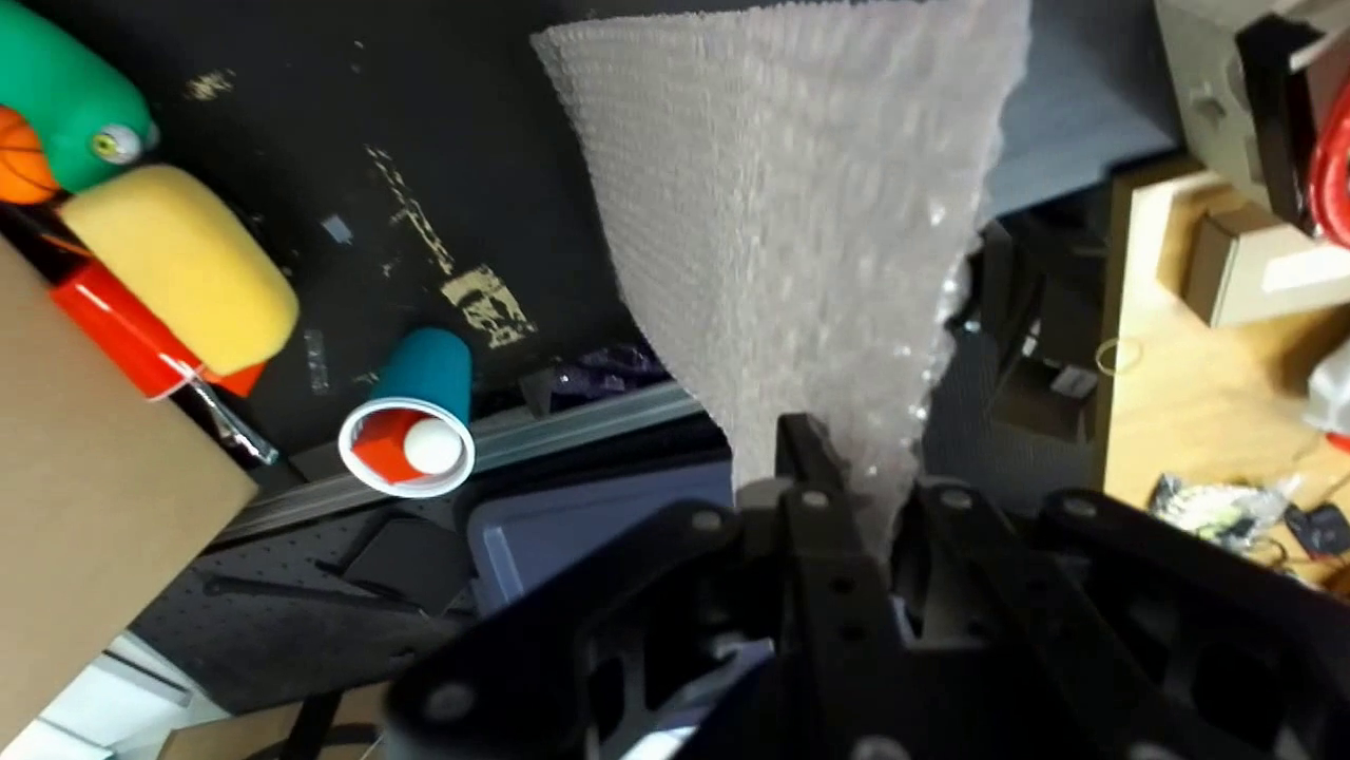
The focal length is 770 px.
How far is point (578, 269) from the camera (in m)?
0.647
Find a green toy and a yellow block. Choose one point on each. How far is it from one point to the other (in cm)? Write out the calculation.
Green toy: at (78, 91), depth ≈ 48.9 cm
Yellow block: at (178, 264), depth ≈ 53.6 cm
Difference across the image ≈ 10.7 cm
Depth difference = 53.6 − 48.9 = 4.7 cm
Distance = √(difference across the image² + depth difference²) = √(10.7² + 4.7²) = 11.7 cm
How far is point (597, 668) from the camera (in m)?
0.096
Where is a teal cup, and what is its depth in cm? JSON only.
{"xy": [434, 369], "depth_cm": 61.8}
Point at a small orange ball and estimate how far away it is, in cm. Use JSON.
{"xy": [21, 158], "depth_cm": 50.9}
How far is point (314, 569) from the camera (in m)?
0.772
